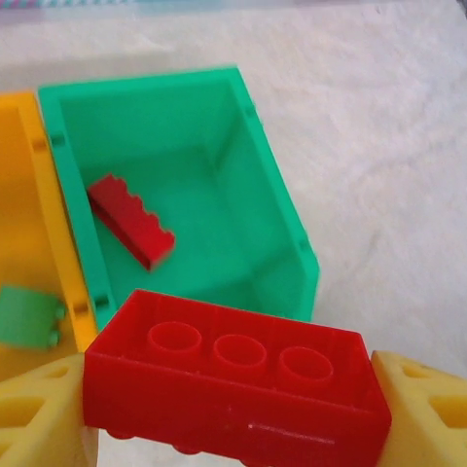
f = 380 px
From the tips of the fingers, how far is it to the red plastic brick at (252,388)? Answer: About 0.025 m straight-line.
